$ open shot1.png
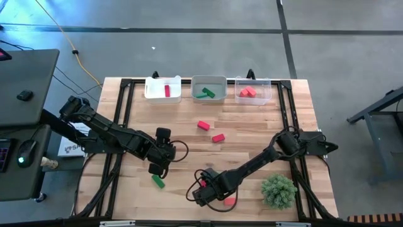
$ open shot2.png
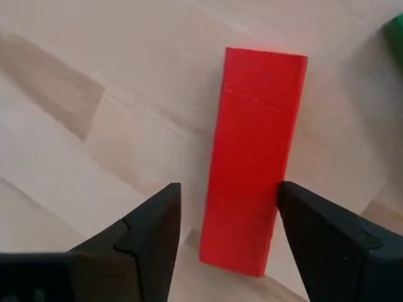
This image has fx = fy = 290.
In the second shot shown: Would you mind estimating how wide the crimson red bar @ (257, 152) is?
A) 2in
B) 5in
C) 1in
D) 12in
C
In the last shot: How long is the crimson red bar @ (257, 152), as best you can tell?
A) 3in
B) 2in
A
